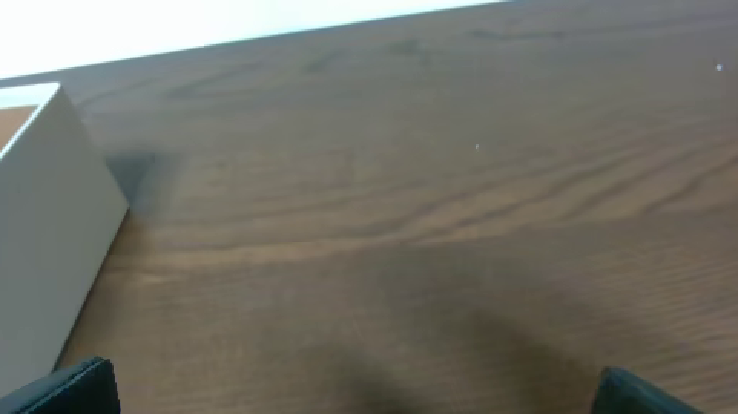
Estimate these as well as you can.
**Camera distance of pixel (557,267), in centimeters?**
It's 28.4 centimeters away.

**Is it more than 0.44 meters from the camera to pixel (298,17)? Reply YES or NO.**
YES

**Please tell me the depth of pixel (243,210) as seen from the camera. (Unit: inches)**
The depth is 13.6 inches.

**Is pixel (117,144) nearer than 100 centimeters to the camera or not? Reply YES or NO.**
YES

